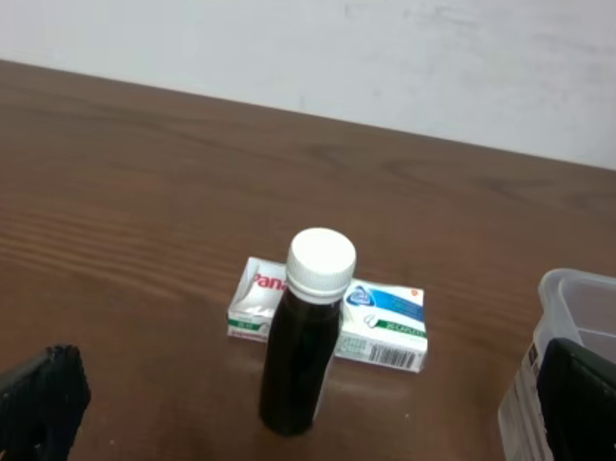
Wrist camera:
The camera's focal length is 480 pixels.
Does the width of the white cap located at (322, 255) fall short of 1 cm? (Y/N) N
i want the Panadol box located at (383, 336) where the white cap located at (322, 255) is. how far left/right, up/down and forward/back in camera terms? left: 4.0 cm, then up: 5.6 cm, then back: 7.2 cm
